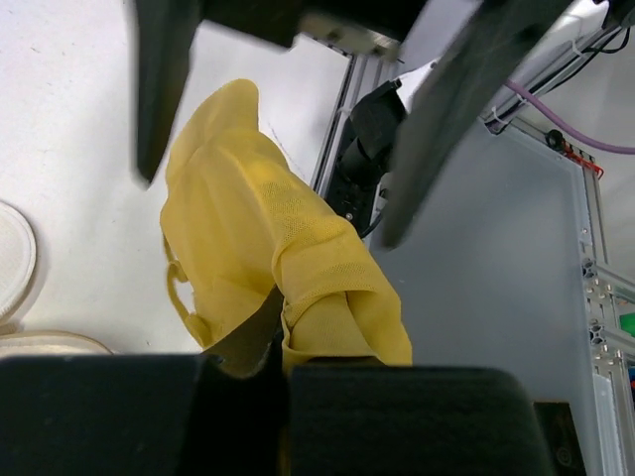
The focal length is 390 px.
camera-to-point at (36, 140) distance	42.1 centimeters
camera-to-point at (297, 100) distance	59.1 centimeters
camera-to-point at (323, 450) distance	2.9 centimeters
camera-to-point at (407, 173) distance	13.5 centimeters
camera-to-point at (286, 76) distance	60.0 centimeters
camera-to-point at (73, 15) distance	49.9 centimeters
